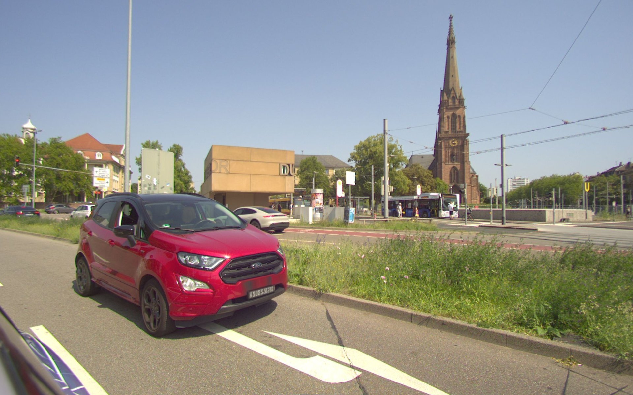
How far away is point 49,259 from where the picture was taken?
8901mm

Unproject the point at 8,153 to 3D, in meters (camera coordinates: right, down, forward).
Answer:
(-72.95, -10.04, 79.24)

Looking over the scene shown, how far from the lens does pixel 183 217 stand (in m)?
5.38

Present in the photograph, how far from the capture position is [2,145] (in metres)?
78.8

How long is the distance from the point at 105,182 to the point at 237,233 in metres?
45.5

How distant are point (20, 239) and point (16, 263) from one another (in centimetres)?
879

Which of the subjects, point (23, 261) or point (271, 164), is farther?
point (271, 164)

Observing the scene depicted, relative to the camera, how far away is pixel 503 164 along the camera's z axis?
26.4m

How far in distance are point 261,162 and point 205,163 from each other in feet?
36.2

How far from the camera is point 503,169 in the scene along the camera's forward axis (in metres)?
26.4

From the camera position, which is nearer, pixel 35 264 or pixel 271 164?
pixel 35 264

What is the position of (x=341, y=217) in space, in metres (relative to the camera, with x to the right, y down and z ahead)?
(1.93, 1.30, 21.34)

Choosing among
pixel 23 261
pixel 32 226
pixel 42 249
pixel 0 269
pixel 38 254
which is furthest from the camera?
pixel 32 226

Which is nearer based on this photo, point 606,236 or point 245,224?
point 245,224

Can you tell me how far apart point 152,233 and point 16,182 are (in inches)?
4038

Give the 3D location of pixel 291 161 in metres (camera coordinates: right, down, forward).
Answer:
(-2.23, -3.84, 37.51)

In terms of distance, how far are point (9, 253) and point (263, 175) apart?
26633mm

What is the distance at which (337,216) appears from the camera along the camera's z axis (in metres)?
21.5

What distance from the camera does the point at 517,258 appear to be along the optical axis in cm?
550

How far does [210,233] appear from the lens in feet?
13.4

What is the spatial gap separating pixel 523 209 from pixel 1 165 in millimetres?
107613

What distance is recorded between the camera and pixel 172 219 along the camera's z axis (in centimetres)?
551

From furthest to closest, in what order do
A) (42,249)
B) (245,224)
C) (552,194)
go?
(552,194)
(42,249)
(245,224)
